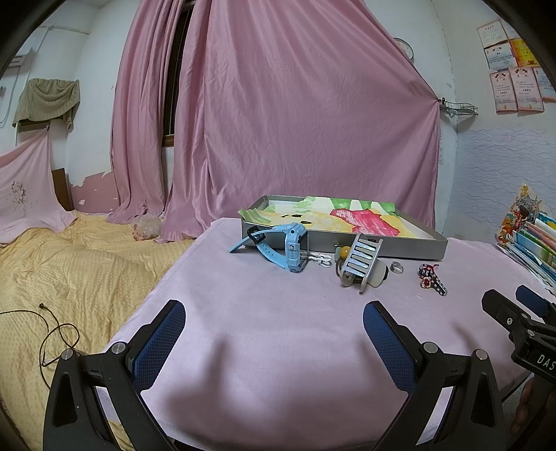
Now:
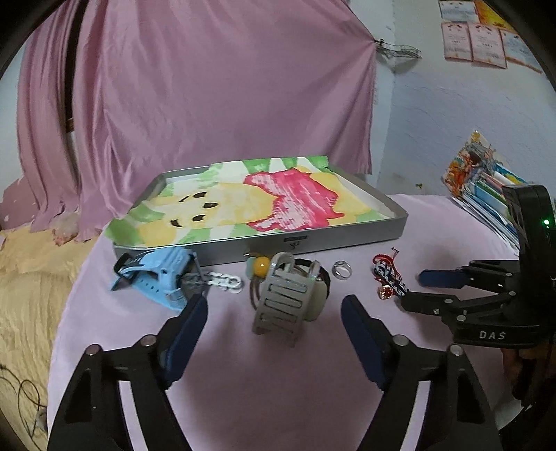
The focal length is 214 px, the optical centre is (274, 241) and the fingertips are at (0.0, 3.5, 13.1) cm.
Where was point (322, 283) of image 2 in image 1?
[384, 264]
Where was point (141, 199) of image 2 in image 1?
[253, 207]
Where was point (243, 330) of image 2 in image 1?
[331, 284]
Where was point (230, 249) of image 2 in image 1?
[325, 241]
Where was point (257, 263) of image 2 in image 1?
[342, 250]
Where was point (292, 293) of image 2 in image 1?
[363, 259]
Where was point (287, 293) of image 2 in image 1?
[361, 259]
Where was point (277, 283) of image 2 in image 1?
[356, 252]
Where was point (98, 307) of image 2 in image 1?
[220, 259]
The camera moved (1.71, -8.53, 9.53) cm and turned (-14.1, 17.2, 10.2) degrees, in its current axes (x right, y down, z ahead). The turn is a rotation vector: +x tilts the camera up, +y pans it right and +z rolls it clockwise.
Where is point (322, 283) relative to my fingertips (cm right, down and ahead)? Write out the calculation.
Same point in image 1: (384, 264)
Lens distortion: large, but it mostly cancels out here
Corrected for the turn = (384, 264) rotated by (14.1, -17.2, -10.2) degrees = (310, 198)
Shift in y = 198 − 283 = -85 px
Pixels from centre = 198 − 241 = -43 px
Depth = (focal length × move down − pixels from centre × move ahead) ÷ shift = (214 × (-8.53) − (-43) × 9.53) ÷ (-85) = (-1825.42 − (-409.79)) ÷ (-85) = -1415.63 ÷ (-85) = 16.7 cm
Right of the camera ≈ 3.9 cm
Down from the camera ≈ 3.4 cm
From the fingertips = (right, down, depth) − fingertips = (3.9, 3.4, 16.7) − (0.0, 3.5, 13.1) = (3.9, -0.1, 3.6) cm
Would the fingertips close on that exact spot? no
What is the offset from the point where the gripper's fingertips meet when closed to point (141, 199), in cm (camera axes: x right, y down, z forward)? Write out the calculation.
Same point in image 1: (253, 207)
Lens distortion: too large to triangulate
Depth by eye ≈ 26.7 cm
Right of the camera ≈ -19.6 cm
Down from the camera ≈ -6.2 cm
From the fingertips = (right, down, depth) − fingertips = (-19.6, -6.2, 26.7) − (0.0, 3.5, 13.1) = (-19.6, -9.7, 13.6) cm
Would the fingertips close on that exact spot? no
